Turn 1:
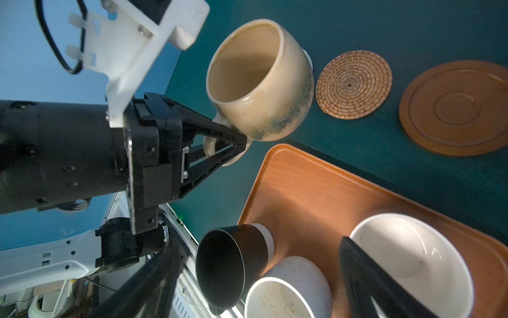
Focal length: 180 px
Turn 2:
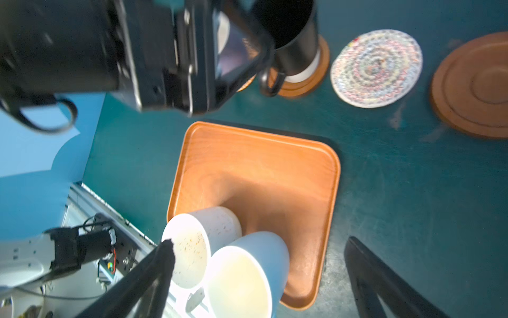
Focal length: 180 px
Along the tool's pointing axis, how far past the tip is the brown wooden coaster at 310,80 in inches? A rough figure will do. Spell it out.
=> nine inches
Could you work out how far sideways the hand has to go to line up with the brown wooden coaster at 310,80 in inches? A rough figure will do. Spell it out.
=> four inches to the right
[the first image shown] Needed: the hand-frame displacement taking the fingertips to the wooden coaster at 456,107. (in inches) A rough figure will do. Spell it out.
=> ten inches to the right, then one inch up, then six inches forward
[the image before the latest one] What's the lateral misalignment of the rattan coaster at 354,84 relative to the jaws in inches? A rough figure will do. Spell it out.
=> six inches to the right
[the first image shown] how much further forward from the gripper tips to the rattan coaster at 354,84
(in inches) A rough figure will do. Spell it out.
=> nine inches
